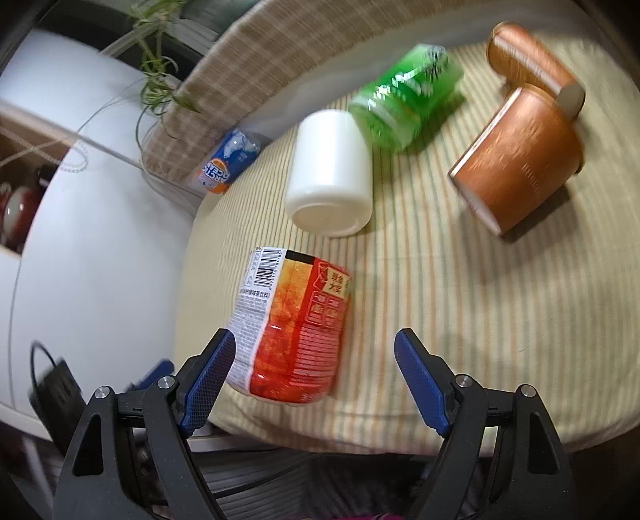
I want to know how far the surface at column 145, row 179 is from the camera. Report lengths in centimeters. 46.2 centimeters
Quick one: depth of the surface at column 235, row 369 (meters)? 0.135 meters
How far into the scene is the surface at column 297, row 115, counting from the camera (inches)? 14.2 inches
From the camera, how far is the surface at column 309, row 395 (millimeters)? 137 millimeters
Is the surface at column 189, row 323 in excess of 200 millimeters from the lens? yes
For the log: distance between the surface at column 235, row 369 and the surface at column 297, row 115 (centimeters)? 38.9 centimeters
